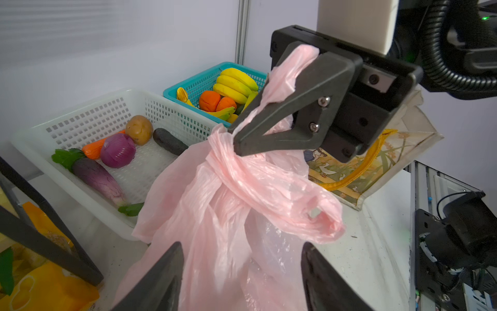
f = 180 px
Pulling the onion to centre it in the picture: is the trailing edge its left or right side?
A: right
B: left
B

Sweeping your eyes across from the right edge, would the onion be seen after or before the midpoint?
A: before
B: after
B

